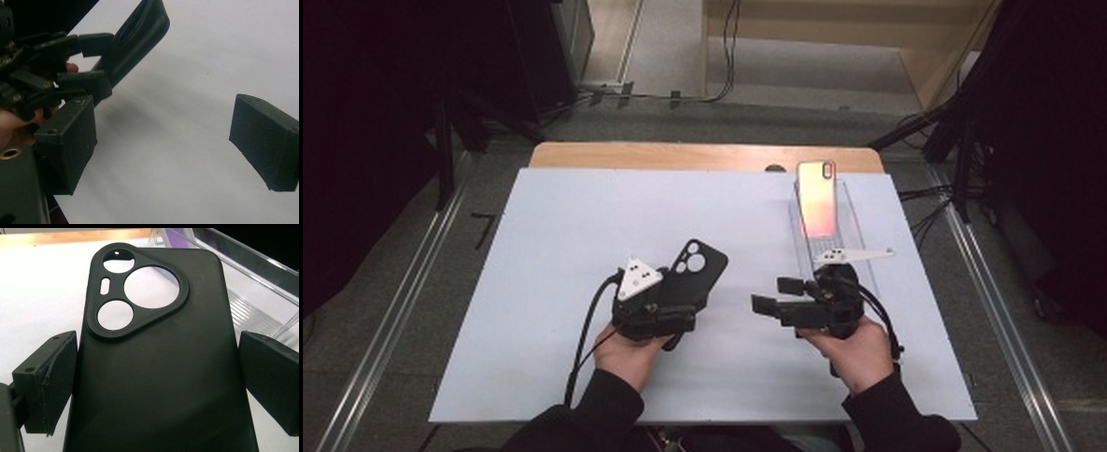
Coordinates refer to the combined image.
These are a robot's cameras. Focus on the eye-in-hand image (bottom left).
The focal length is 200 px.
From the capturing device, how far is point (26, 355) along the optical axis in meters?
0.182

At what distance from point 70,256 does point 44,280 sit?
0.275ft

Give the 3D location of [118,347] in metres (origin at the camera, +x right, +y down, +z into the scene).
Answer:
(-0.013, 0.003, 0.084)

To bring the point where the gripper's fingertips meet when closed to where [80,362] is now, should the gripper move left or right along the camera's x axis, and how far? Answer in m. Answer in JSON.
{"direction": "left", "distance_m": 0.031}

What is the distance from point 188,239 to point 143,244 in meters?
0.141

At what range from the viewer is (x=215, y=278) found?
0.346ft

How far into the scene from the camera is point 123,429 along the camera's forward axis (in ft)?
0.234

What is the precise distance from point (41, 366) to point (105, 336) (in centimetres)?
2.9

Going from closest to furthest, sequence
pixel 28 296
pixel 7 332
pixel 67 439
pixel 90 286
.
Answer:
pixel 67 439
pixel 90 286
pixel 7 332
pixel 28 296

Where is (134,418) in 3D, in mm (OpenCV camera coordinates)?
(-5, 28, 73)

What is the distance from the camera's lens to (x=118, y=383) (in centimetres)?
7.8

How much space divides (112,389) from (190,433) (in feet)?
0.105

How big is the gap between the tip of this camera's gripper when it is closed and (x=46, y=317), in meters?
0.163

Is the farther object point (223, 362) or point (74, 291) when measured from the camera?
point (74, 291)

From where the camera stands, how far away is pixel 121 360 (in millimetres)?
81

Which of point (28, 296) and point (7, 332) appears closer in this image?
point (7, 332)

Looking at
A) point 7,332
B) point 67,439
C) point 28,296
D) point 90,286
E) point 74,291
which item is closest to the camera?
point 67,439

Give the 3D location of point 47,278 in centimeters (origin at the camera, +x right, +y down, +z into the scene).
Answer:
(-14.1, -8.4, 26.9)

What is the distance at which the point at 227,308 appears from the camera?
9.8 cm

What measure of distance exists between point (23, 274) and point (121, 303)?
14.0 cm

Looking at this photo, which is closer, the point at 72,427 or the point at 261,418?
the point at 72,427

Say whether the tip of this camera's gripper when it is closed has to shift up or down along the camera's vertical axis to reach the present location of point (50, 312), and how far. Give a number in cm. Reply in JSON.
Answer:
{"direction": "up", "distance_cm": 3.4}

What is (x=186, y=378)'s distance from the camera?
0.079 meters

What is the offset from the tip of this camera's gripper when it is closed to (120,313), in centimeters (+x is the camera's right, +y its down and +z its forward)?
(-4.0, -3.6, 14.5)

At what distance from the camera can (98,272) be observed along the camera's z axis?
100mm

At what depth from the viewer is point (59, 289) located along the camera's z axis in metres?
0.262

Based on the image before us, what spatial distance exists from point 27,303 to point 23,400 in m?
0.209
